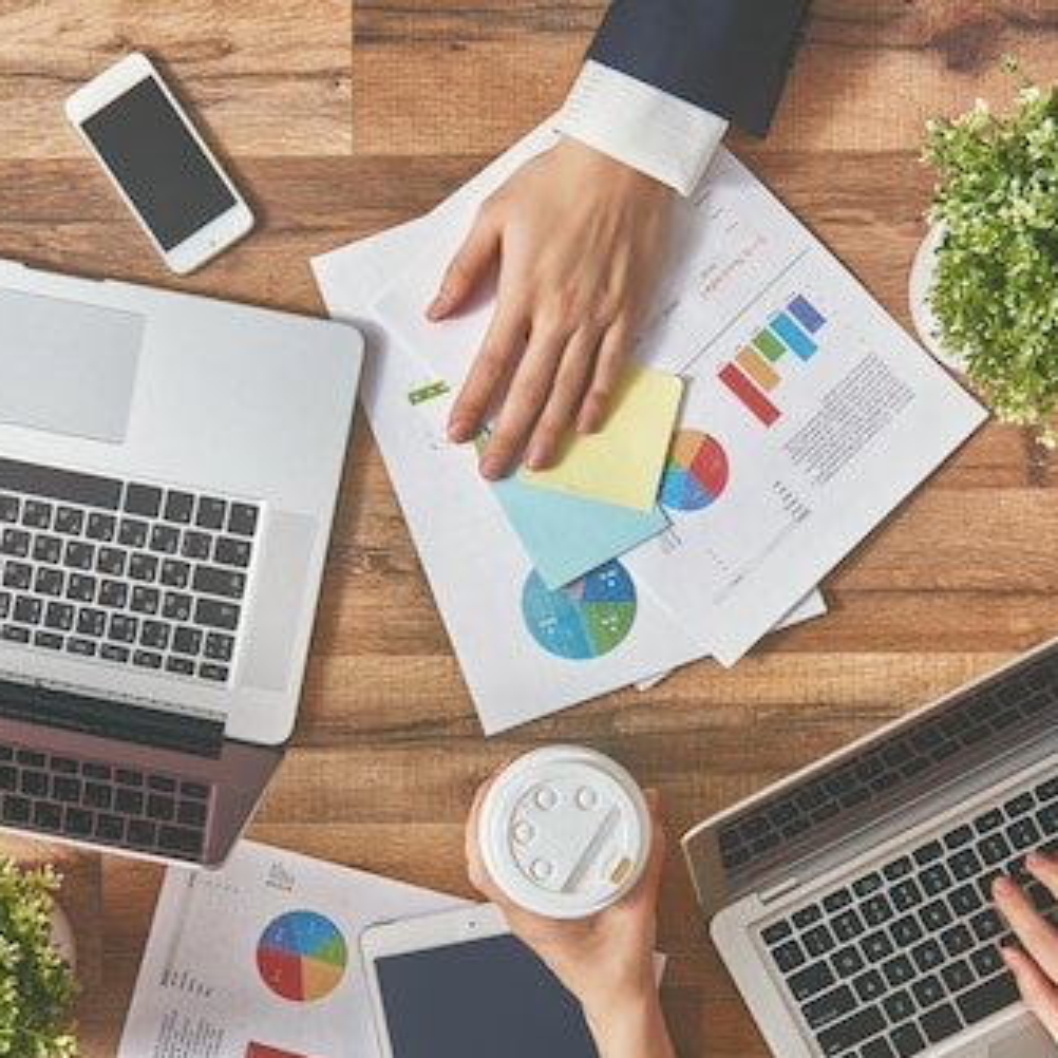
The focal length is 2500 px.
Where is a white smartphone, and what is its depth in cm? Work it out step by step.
Position in the image: (159, 163)
Opposite edges: (102, 74), (216, 251)
Span in pixels = sqrt((216 - 102)**2 + (251 - 74)**2) = 211 px
Actual span ~ 12.1 cm
Depth = focal length * actual span / span in pixels = 2500 * 12.1 / 211 = 143.4 cm
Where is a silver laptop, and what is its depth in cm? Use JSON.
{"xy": [1, 549], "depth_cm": 141.8}
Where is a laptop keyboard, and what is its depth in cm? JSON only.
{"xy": [948, 920], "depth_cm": 140.0}
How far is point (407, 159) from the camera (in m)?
1.440
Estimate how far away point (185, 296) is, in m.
1.425
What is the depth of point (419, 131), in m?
1.439
